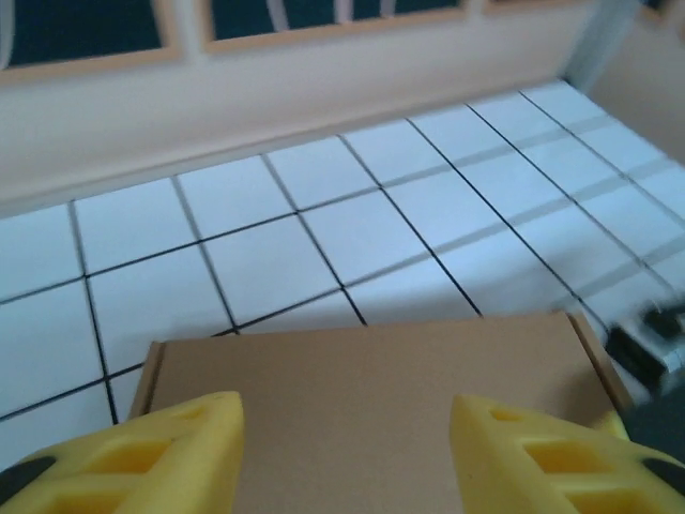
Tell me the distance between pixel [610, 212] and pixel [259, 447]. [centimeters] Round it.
46 cm
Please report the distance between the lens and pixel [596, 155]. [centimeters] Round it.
54 cm
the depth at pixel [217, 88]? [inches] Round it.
17 in
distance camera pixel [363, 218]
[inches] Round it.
17 in
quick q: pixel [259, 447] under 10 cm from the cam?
Nope
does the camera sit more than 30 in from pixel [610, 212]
Nope
